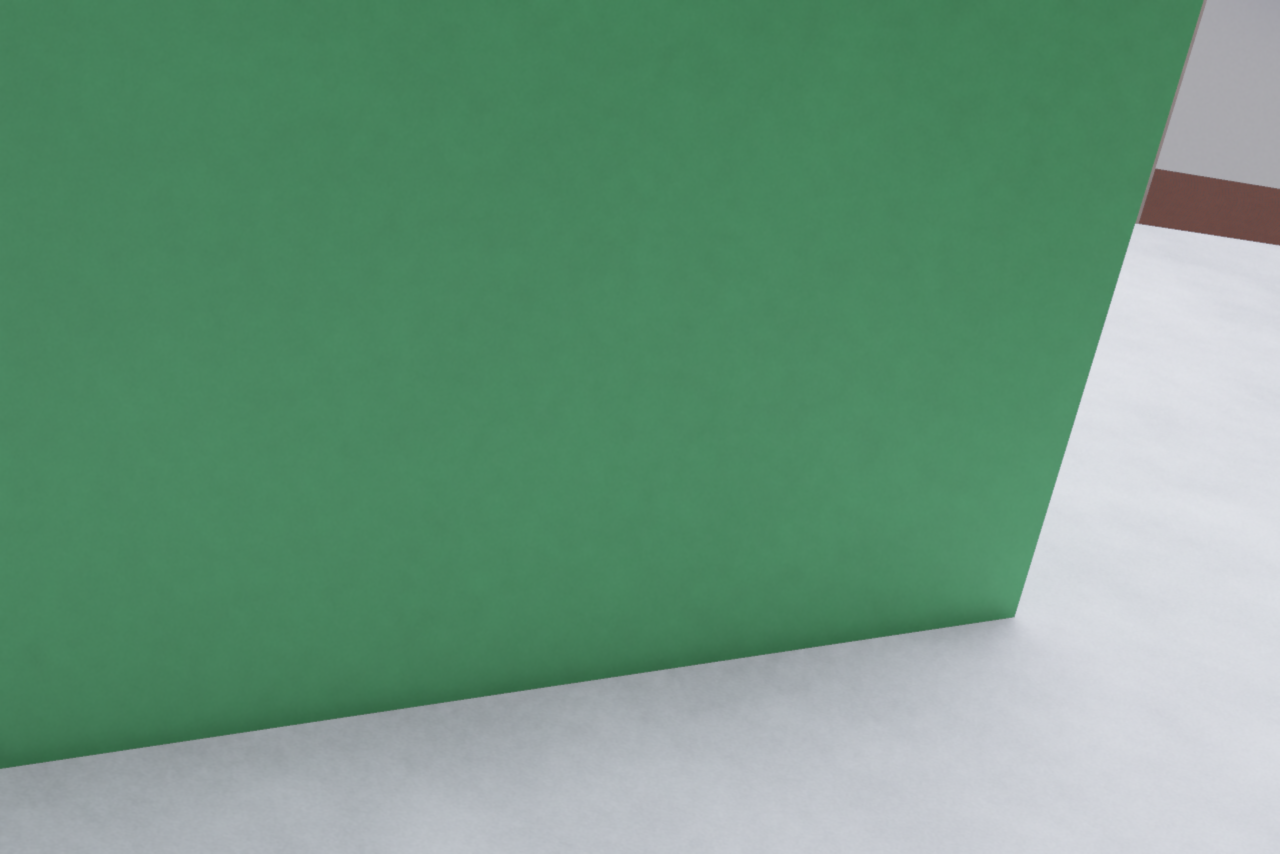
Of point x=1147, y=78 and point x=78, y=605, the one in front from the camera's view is point x=78, y=605.
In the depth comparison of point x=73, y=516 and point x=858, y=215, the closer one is point x=73, y=516.
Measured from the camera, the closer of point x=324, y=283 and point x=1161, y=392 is point x=324, y=283.
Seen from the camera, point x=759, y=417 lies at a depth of 461 millimetres.
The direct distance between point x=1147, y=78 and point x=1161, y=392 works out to 306 millimetres.
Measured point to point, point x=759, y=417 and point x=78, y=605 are 157 millimetres apart.
